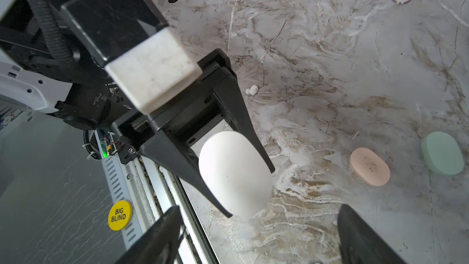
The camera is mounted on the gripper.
**Question:** Looking at this photo's reflection in a mirror, which side of the picture is the pink case at pixel x=369, y=167 on, right or left?
**Answer:** left

**Question:** Which way should the gripper drift, left or right, to bump into the mint case at pixel x=442, y=153?
**Answer:** right

**Question:** To put the mint case at pixel x=442, y=153 dead centre, is aiming the camera a bit more to the left the correct fix?
**Answer:** no

